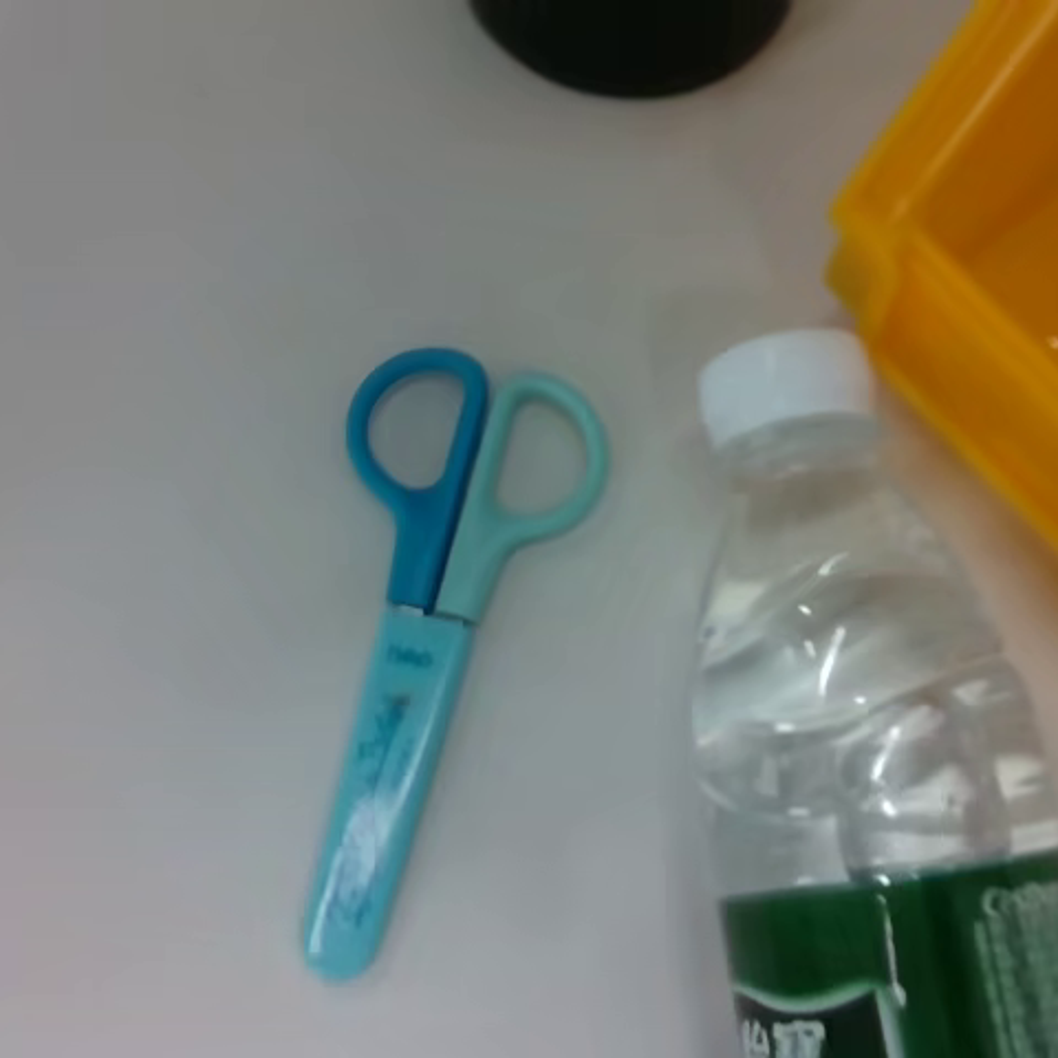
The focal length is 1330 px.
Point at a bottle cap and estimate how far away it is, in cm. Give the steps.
Position in the image: (770, 380)
Edges: (701, 399), (867, 365)
Size in the image = sqrt((867 - 701)^2 + (399 - 365)^2) = 169 px
Actual size ≈ 3.0 cm
Distance = focal length * actual size / size in the image = 1330 * 3.0 / 169 = 23.6 cm
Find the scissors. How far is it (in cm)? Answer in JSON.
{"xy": [457, 538], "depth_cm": 26.5}
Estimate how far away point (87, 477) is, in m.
0.271
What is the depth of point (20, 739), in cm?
25.7
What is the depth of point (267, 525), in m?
0.270
